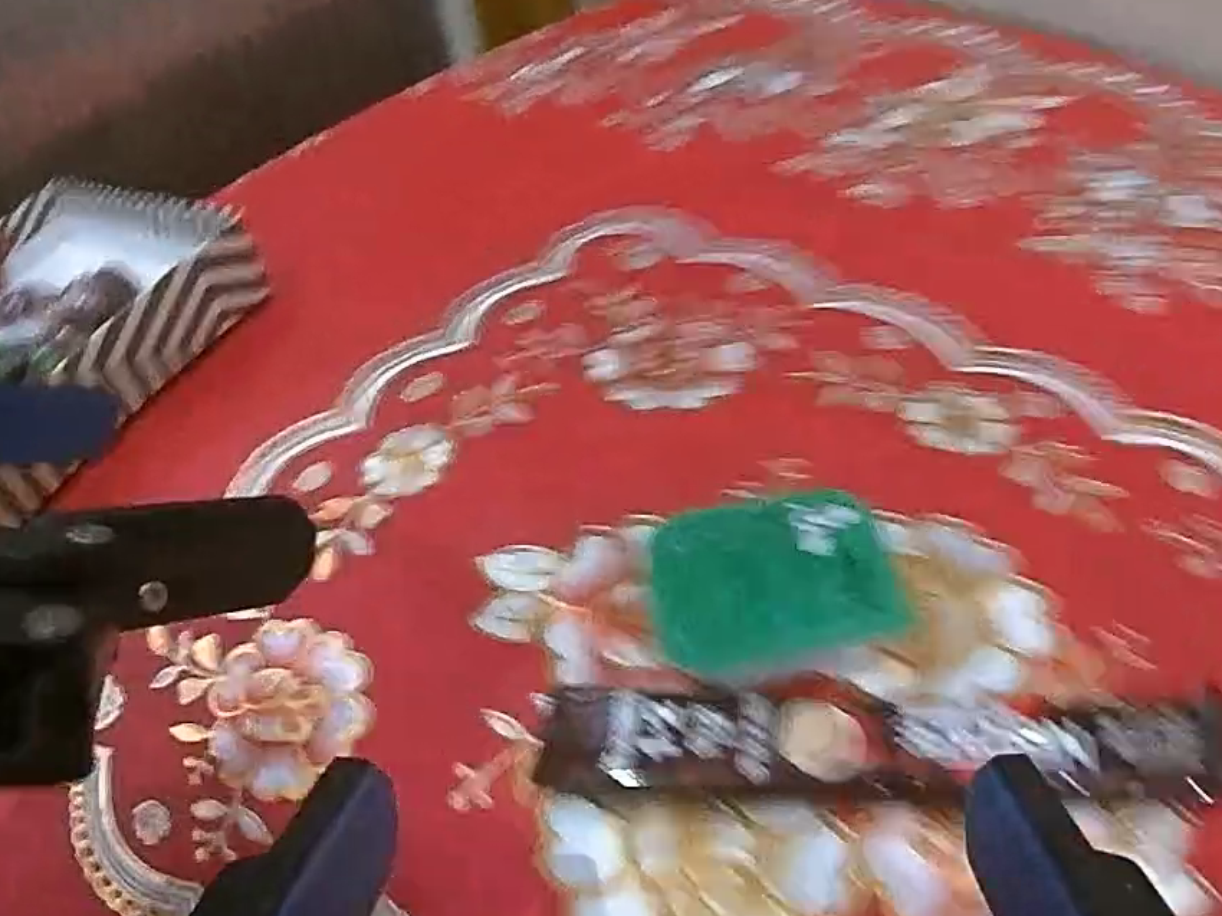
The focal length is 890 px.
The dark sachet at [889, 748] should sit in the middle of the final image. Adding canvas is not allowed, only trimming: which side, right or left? Left.
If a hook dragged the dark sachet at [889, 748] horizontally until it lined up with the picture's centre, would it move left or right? Left.
